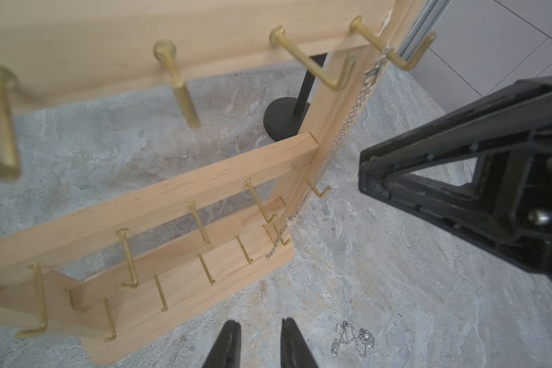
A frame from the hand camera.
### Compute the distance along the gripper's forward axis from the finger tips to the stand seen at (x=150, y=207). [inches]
approximately 2.1 inches

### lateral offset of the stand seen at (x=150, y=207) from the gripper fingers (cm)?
left: 6.2 centimetres

